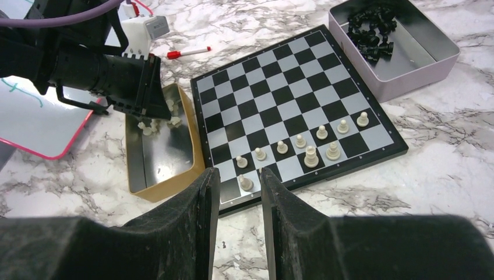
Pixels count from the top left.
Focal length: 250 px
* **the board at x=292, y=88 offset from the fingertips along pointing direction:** 25.9 centimetres.
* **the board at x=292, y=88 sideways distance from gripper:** 8.0 centimetres right.
